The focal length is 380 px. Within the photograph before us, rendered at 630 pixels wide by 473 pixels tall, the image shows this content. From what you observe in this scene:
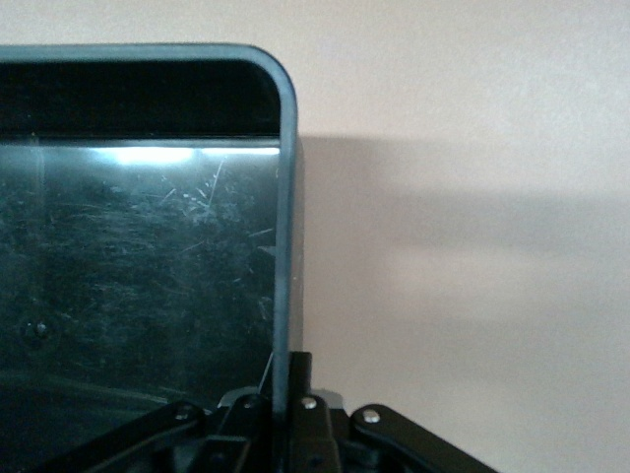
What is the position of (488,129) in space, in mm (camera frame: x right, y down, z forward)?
(86, -55, 191)

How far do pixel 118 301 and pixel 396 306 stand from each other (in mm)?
157

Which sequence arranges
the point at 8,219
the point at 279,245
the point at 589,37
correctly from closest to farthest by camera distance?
the point at 279,245, the point at 589,37, the point at 8,219

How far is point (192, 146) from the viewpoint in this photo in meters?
0.198

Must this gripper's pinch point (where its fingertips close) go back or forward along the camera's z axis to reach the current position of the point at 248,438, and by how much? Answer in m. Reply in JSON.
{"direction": "back", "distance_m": 0.066}

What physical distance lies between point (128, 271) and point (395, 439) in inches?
6.81

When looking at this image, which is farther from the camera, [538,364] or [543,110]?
[538,364]

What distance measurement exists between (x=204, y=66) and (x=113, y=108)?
0.068m

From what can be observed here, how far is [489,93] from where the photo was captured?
7.39 inches

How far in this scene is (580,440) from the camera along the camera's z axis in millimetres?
224

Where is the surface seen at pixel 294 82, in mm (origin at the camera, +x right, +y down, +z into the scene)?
(-11, -78, 191)

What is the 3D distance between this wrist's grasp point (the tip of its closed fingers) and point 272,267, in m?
0.062

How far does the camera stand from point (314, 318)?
216 millimetres

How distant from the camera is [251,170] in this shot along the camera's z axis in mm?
197

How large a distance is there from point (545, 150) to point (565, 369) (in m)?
0.124

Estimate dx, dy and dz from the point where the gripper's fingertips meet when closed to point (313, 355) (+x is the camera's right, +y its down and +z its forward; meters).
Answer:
(0.008, 0.008, 0.057)

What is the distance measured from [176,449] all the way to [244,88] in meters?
0.106

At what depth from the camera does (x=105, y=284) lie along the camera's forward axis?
215 mm

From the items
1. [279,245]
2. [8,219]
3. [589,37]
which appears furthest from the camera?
[8,219]

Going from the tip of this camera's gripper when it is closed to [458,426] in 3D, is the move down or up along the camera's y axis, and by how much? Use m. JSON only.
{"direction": "down", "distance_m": 0.053}

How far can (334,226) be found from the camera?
205 millimetres

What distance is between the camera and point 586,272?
0.668 ft

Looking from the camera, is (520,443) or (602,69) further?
(520,443)

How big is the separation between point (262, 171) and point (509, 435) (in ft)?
0.691

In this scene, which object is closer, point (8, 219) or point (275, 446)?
point (275, 446)

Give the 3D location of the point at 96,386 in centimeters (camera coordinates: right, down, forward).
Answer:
(-13.0, 8.8, 22.3)

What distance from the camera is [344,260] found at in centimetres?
20.9
